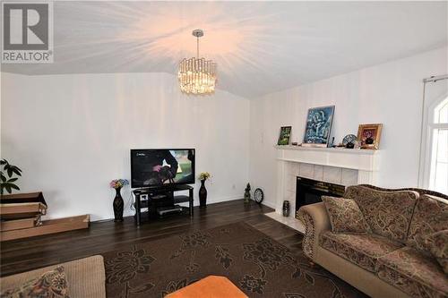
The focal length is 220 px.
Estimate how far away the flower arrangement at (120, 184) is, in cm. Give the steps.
Endpoints: (109, 184), (128, 182)
True size ≈ 35.4 cm
Size in the image = √((128 − 109)² + (184 − 182)²) = 19 px
Depth = focal length × true size ÷ size in the image = 220 × 35.4 ÷ 19 = 409.9 cm
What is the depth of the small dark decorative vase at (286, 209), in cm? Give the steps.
Endpoints: (286, 200), (286, 217)
True size ≈ 33.2 cm
Size in the image = 217 − 200 = 17 px
Depth = focal length × true size ÷ size in the image = 220 × 33.2 ÷ 17 = 429.6 cm
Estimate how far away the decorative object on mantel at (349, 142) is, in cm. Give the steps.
Endpoints: (342, 141), (356, 141)
True size ≈ 21.0 cm
Size in the image = 356 − 342 = 14 px
Depth = focal length × true size ÷ size in the image = 220 × 21.0 ÷ 14 = 330.0 cm
